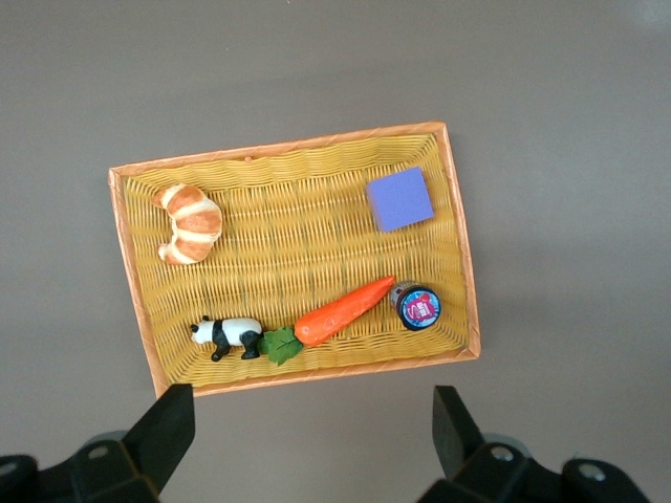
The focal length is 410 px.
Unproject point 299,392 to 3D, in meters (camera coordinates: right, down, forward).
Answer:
(-0.054, 0.185, 0.551)

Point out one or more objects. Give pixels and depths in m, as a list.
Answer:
- yellow tray (305, 241): 0.532 m

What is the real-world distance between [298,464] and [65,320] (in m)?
0.37

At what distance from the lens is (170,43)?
1.693 ft

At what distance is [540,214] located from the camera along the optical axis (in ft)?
1.77

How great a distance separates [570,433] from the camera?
1.839 feet

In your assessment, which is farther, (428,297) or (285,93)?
(285,93)

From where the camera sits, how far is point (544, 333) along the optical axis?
0.55m

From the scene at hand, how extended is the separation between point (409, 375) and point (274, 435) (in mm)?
202

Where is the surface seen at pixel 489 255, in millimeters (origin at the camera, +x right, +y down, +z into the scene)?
(201, -1, 542)

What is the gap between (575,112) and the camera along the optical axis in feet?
1.74

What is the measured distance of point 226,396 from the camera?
550 mm

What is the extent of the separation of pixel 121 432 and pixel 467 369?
480mm

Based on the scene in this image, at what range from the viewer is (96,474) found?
9.6 centimetres

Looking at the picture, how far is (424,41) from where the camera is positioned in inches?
20.49

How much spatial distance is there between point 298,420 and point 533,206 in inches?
16.85

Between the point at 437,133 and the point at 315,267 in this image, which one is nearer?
the point at 437,133

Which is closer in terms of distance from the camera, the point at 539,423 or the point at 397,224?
the point at 397,224
